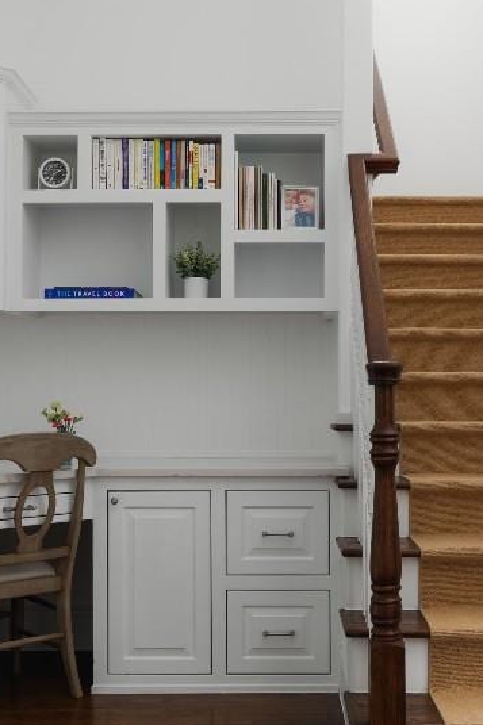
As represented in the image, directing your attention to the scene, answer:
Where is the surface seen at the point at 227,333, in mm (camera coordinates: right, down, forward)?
(-57, -122, 3953)

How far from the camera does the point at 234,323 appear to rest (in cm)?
394

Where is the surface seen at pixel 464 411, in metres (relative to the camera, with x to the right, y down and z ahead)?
(0.77, 0.17, 3.21)

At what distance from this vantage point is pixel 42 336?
4.00 metres

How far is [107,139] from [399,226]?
4.12 ft

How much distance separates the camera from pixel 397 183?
516cm

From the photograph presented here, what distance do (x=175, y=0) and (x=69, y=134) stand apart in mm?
875

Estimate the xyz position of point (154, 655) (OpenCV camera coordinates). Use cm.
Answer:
(-31, 104, 333)

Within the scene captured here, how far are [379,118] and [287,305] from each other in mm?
1061

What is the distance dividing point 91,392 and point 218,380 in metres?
0.54

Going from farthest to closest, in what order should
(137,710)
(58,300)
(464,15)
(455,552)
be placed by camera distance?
1. (464,15)
2. (58,300)
3. (137,710)
4. (455,552)

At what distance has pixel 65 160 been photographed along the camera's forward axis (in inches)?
155

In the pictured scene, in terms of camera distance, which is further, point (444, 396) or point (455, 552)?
point (444, 396)

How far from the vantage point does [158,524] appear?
3351mm

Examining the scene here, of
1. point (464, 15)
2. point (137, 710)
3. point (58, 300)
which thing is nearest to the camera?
point (137, 710)

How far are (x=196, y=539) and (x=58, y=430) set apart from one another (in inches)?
29.5

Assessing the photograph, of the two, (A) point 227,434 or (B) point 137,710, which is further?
(A) point 227,434

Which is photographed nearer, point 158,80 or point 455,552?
point 455,552

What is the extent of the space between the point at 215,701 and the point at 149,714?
26 centimetres

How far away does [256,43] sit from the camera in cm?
406

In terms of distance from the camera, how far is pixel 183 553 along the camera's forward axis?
3.34 m

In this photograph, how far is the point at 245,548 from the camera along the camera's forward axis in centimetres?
334

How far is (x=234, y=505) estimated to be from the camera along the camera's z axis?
3.34 m
